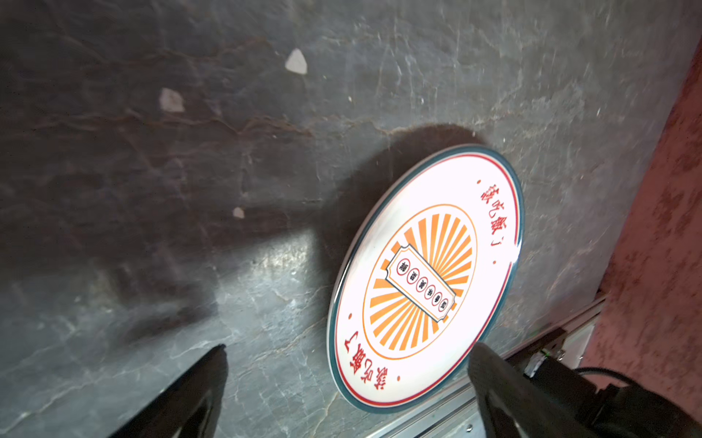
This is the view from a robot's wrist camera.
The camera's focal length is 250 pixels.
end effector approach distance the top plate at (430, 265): 7.8 cm
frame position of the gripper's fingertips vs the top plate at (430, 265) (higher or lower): lower
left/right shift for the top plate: 5.7 cm to the right
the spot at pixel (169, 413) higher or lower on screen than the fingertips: lower
